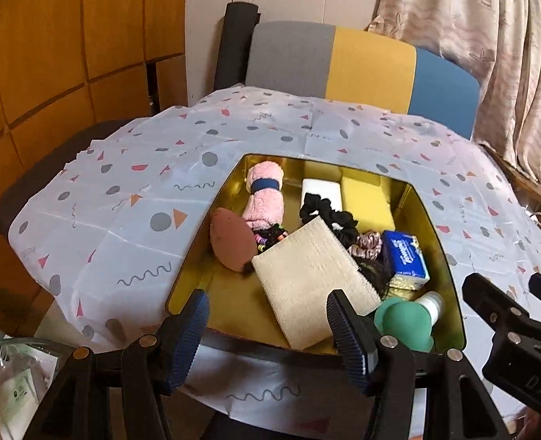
Please estimate how far the surface at (381, 45) lies from the surface at (347, 170). I need it in inches. Roughly is fine. Return JSON.
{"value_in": 35}
Camera distance of the surface at (127, 147) (inches)? Roughly is fine. Return JSON.
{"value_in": 19}
Which is the closer of the two, the surface at (270, 84) or the surface at (354, 305)? Return JSON.
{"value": "surface at (354, 305)"}
Is it more than 30 in from the camera to the surface at (347, 170)? Return JSON.
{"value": false}
Next: depth of the surface at (451, 146) minus depth of the surface at (222, 211). I need it in inches. Roughly is fine. Return JSON.
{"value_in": 14}
how far away is the surface at (381, 45) from the camera in this shot
I need it in inches. Roughly is fine. Return JSON.
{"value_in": 30}
